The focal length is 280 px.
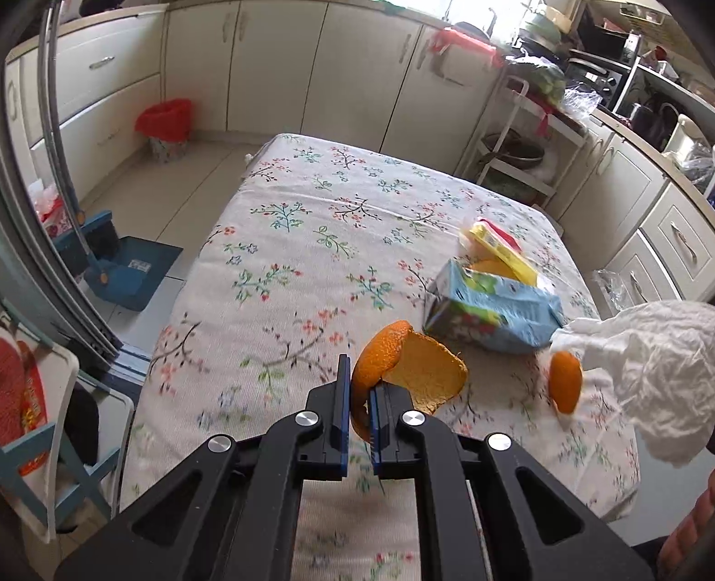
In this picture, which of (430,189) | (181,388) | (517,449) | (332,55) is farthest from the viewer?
(332,55)

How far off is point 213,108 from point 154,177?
42.2 cm

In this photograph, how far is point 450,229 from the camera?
31.4 cm

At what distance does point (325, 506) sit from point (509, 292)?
0.211 m

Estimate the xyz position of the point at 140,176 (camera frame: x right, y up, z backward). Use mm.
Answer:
(-931, 491, -869)

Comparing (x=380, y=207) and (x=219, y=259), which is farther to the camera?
(x=380, y=207)

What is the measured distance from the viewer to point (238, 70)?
842 mm

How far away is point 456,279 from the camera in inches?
7.74

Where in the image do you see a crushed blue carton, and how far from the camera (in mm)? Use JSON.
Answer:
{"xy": [492, 309], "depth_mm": 196}

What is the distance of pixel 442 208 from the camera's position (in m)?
0.340

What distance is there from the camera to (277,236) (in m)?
0.235

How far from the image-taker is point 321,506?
0.392 feet

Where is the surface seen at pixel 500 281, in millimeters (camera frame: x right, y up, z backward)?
(123, 8, -220)

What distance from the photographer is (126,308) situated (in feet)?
1.818

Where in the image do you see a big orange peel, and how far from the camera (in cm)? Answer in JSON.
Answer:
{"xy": [411, 360], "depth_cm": 12.7}

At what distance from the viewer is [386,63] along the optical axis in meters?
0.837

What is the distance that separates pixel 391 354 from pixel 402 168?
1.127 feet

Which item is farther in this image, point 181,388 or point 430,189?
point 430,189

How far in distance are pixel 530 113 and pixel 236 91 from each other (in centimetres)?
121.9

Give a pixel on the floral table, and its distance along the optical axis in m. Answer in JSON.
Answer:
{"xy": [287, 214], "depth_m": 0.256}

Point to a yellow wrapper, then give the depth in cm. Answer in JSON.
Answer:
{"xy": [501, 250], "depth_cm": 28.6}
